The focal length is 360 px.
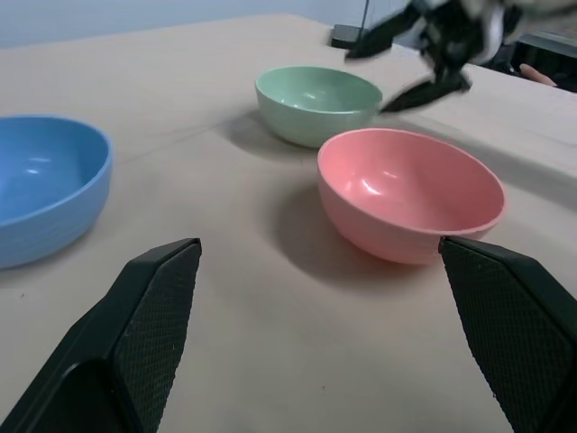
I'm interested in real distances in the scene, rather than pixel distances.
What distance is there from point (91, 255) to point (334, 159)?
191 millimetres

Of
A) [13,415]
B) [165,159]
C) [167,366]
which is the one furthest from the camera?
[165,159]

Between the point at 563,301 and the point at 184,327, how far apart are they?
8.0cm

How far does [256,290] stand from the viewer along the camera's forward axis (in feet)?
0.75

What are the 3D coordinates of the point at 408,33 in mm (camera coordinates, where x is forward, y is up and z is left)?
(337, 176, -115)

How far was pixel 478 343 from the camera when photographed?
0.266ft

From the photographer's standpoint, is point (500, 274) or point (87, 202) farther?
point (87, 202)

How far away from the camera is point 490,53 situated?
30.7 centimetres

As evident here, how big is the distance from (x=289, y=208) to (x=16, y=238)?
18.1 cm

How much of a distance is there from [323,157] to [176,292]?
0.675 ft

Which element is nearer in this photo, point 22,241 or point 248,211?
point 22,241

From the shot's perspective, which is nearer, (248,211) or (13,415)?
(13,415)

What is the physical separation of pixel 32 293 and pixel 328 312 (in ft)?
0.60

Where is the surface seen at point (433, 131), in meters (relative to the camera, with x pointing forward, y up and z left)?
(0.445, 0.109, -0.182)

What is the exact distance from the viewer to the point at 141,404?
0.06 meters

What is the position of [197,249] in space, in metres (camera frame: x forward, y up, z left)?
(0.101, -0.009, 0.026)

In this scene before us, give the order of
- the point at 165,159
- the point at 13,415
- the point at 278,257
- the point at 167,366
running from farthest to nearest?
the point at 165,159, the point at 278,257, the point at 167,366, the point at 13,415

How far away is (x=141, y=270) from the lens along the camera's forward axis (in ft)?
0.24

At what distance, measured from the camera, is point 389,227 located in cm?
21.1

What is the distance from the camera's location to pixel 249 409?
0.17 metres

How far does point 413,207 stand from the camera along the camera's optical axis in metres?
0.30

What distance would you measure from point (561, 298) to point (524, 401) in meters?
0.02

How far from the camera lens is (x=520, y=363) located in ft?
0.22
